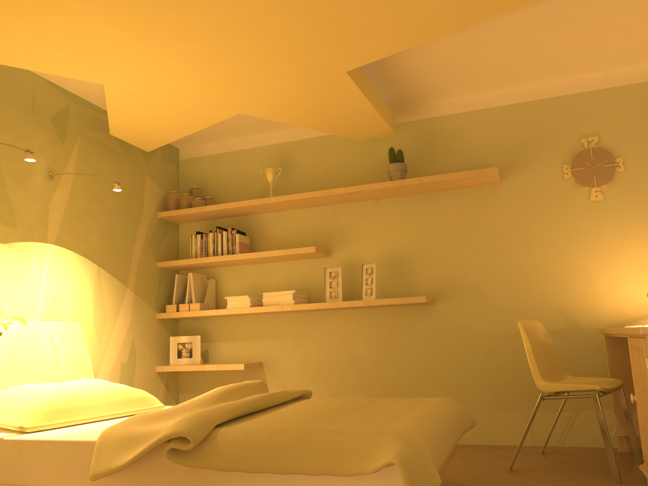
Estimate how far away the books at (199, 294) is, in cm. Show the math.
Endpoints: (199, 274), (199, 310)
True size ≈ 28.4 cm
Apparent size = 310 - 274 = 36 px
Focal length ≈ 560 px
Depth = focal length * true size / apparent size = 560 * 28.4 / 36 = 441.8 cm
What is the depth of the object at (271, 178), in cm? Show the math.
Endpoints: (279, 167), (270, 196)
True size ≈ 23.5 cm
Apparent size = sqrt((279 - 270)^2 + (196 - 167)^2) = 30 px
Depth = focal length * true size / apparent size = 560 * 23.5 / 30 = 438.7 cm
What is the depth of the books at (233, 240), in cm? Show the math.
Endpoints: (234, 228), (230, 254)
True size ≈ 20.4 cm
Apparent size = sqrt((234 - 230)^2 + (254 - 228)^2) = 26 px
Depth = focal length * true size / apparent size = 560 * 20.4 / 26 = 439.4 cm
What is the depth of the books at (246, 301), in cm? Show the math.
Endpoints: (227, 300), (262, 301)
True size ≈ 26.4 cm
Apparent size = sqrt((262 - 227)^2 + (301 - 300)^2) = 35 px
Depth = focal length * true size / apparent size = 560 * 26.4 / 35 = 422.4 cm
